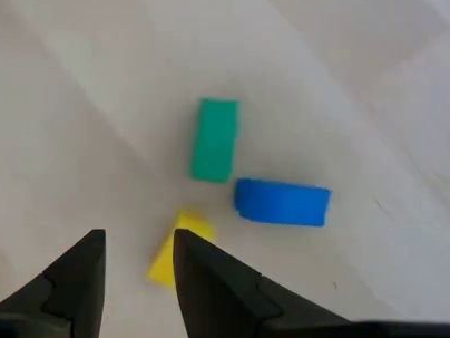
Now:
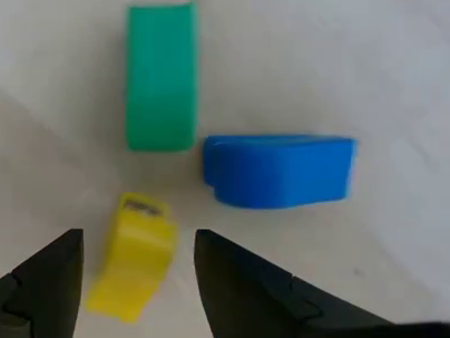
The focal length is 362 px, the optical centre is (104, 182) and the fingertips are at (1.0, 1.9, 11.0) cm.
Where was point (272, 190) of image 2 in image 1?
[274, 211]
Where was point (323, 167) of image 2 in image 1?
[308, 204]
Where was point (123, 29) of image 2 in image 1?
[196, 109]
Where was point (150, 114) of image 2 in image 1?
[207, 158]
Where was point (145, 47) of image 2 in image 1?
[209, 122]
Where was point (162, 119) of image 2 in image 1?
[213, 162]
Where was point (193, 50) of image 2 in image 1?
[235, 127]
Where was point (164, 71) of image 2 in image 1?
[218, 136]
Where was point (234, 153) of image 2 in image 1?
[254, 186]
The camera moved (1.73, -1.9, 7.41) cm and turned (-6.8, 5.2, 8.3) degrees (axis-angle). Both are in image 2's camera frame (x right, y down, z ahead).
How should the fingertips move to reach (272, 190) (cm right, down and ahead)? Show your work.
In image 1: (274, 211)
Lens distortion: small
Without the rotation = (274, 211) rotated by (6.8, -5.2, -8.3) degrees = (235, 146)
Disparity in y = 146 - 190 = -44 px
Pixels from centre = 146 - 182 = -36 px
Depth = (focal length * move down - pixels from centre * move ahead) / disparity = (362 * (-1.9) - (-36) * 7.41) / (-44) = (-687.8 - (-266.76)) / (-44) = -421.04 / (-44) = 9.6 cm
Right of the camera = (x - centre x) * depth / focal length = (272 - 104) * 9.6 / 362 = 4.5 cm
Down from the camera = (y - centre y) * depth / focal length = (190 - 182) * 9.6 / 362 = 0.2 cm
Offset = (right, down, depth) - fingertips = (4.5, 0.2, 9.6) - (1.0, 1.9, 11.0) = (3.5, -1.7, -1.4) cm
Would closing now pinch that exact spot? no
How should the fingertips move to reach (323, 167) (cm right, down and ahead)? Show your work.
In image 1: (308, 204)
Lens distortion: small
Without the rotation = (308, 204) rotated by (6.8, -5.2, -8.3) degrees = (266, 135)
Disparity in x = 266 - 323 = -57 px
Pixels from centre = 266 - 104 = 162 px
Depth = (focal length * move right - pixels from centre * move ahead) / disparity = (362 * 1.73 - 162 * 7.41) / (-57) = (626.26 - 1200.42) / (-57) = -574.16 / (-57) = 10.1 cm
Right of the camera = (x - centre x) * depth / focal length = (323 - 104) * 10.1 / 362 = 6.1 cm
Down from the camera = (y - centre y) * depth / focal length = (167 - 182) * 10.1 / 362 = -0.4 cm
Offset = (right, down, depth) - fingertips = (6.1, -0.4, 10.1) - (1.0, 1.9, 11.0) = (5.1, -2.3, -0.9) cm
Would closing now pinch that exact spot? no
